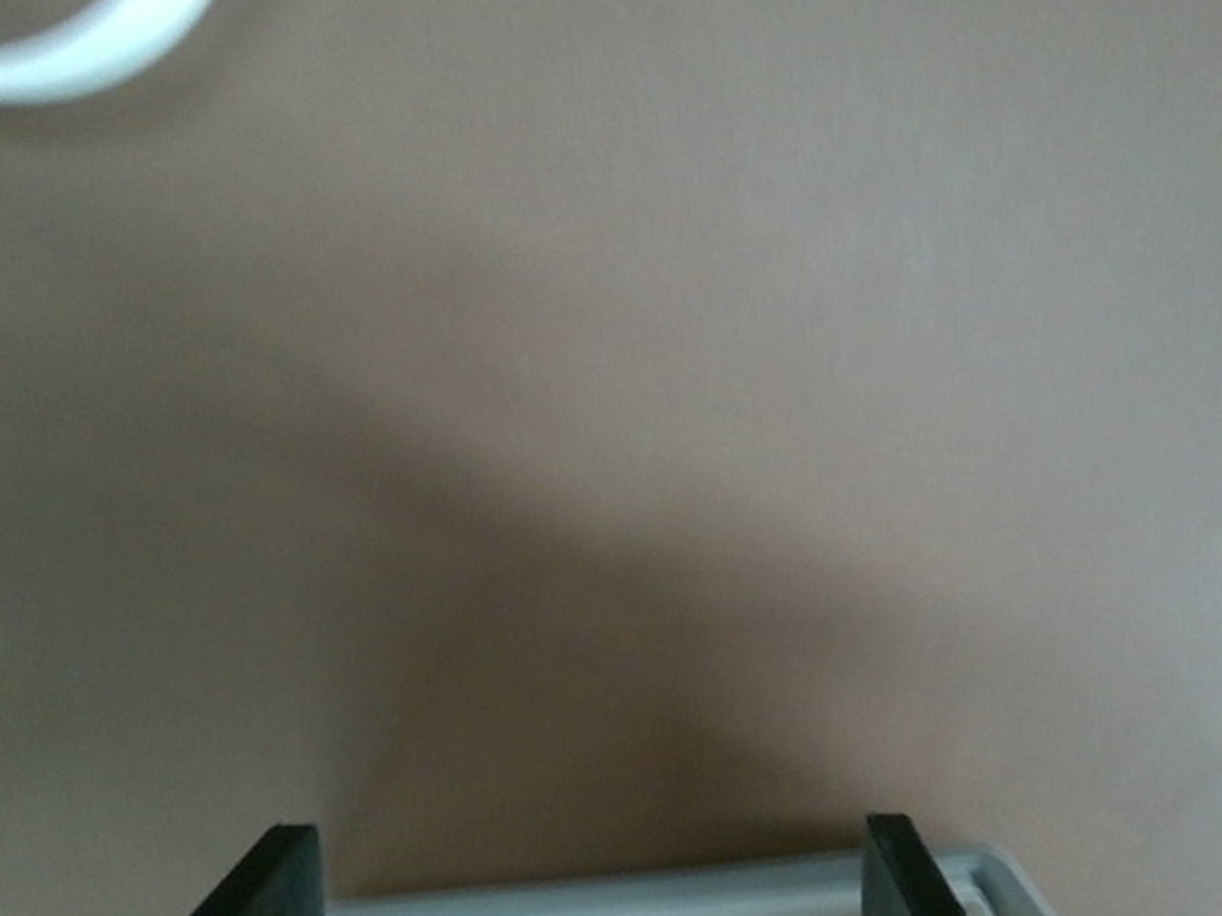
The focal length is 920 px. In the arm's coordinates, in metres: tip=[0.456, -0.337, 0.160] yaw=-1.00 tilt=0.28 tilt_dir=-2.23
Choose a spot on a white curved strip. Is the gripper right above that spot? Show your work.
White curved strip: pixel (155, 3)
Where the gripper would land: (576, 508)
Error right in the picture ~ -0.104 m
Error up in the picture ~ 0.156 m
Picture right, in the arm's axes = (cos(yaw), sin(yaw)) = (cos(-1.00), sin(-1.00)) = (0.540, -0.841)
Picture up, in the arm's axes = (-sin(yaw), cos(yaw)) = (0.841, 0.540)
Move = error right * picture right + error up * picture up = -0.104 * (0.540, -0.841) + 0.156 * (0.841, 0.540) = (0.075, 0.172) m
Target = tip + move = (0.456, -0.337) + (0.075, 0.172) = (0.531, -0.165) m
Distance to move = sqrt(0.075**2 + 0.172**2) = 0.188 m
Lined up (within 0.02 m)? 0.188 >= 0.02, so no
